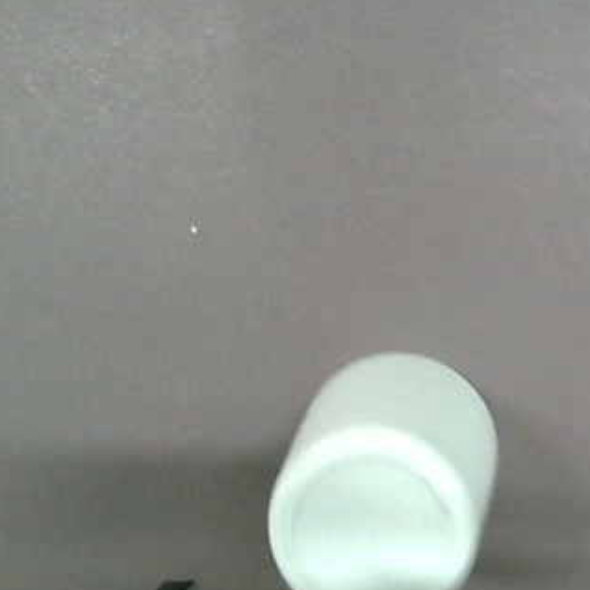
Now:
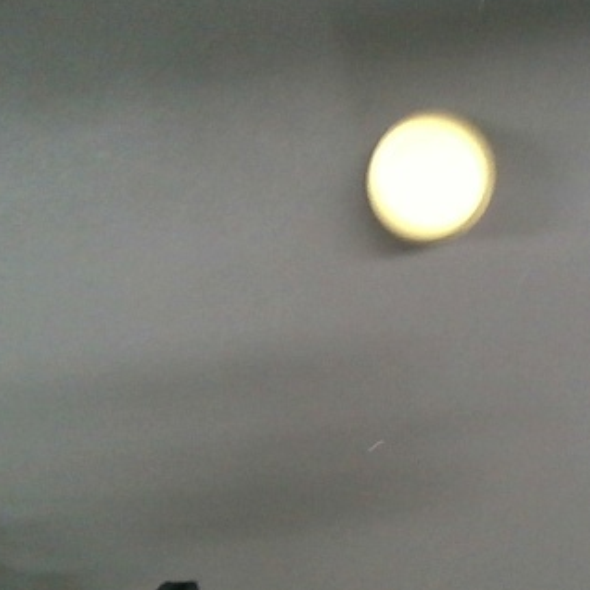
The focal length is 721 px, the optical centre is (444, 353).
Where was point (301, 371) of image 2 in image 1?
[91, 65]
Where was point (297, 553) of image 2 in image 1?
[25, 412]
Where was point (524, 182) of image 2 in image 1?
out of view
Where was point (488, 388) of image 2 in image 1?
[416, 155]
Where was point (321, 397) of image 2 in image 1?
[118, 120]
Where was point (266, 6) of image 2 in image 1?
out of view
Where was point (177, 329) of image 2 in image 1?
out of view
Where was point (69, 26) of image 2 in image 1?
out of view
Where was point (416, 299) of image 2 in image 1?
out of view
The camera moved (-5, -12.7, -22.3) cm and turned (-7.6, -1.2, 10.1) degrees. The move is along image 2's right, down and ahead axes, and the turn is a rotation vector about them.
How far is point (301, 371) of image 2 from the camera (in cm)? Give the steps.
In image 1: (91, 65)
Lens distortion: small
Without the rotation = (91, 65) rotated by (7.6, 1.2, -10.1) degrees = (34, 22)
Shift in y = 22 - 371 = -349 px
Pixels from centre = 22 - 353 = -331 px
Depth = (focal length * move down - pixels from centre * move ahead) / shift = (721 * (-12.7) - (-331) * (-22.3)) / (-349) = (-9156.7 - 7381.3) / (-349) = -16538 / (-349) = 47.4 cm
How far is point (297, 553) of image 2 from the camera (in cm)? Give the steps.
In image 1: (25, 412)
Lens distortion: small
Without the rotation = (25, 412) rotated by (7.6, 1.2, -10.1) degrees = (56, 386)
Shift in x = 56 - 297 = -241 px
Pixels from centre = 56 - 444 = -388 px
Depth = (focal length * move right - pixels from centre * move ahead) / shift = (721 * (-5) - (-388) * (-22.3)) / (-241) = (-3605 - 8652.4) / (-241) = -12257.4 / (-241) = 50.9 cm
